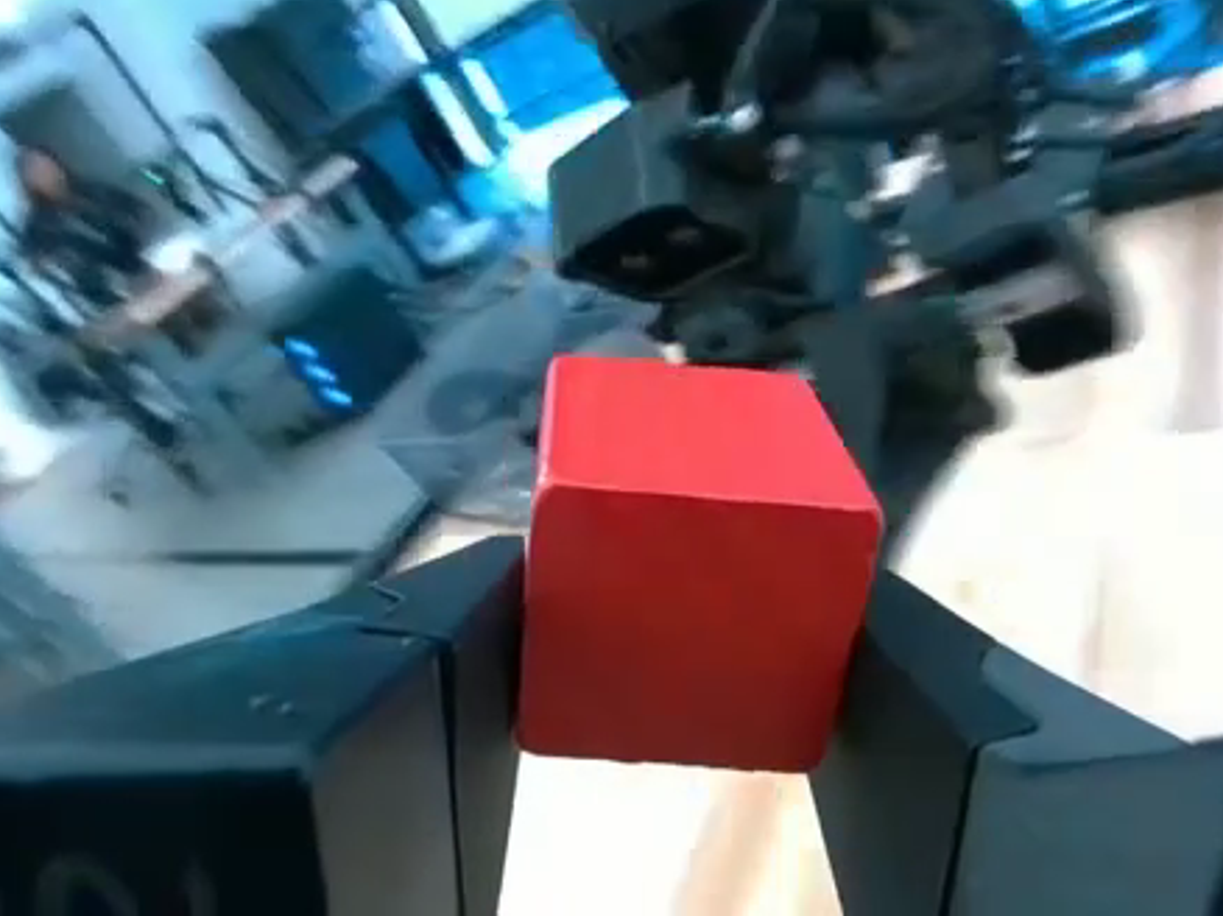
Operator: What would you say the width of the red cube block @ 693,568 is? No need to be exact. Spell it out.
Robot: three centimetres
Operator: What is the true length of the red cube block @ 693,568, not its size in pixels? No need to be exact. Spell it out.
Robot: four centimetres
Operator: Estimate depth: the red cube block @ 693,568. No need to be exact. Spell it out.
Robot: eight centimetres
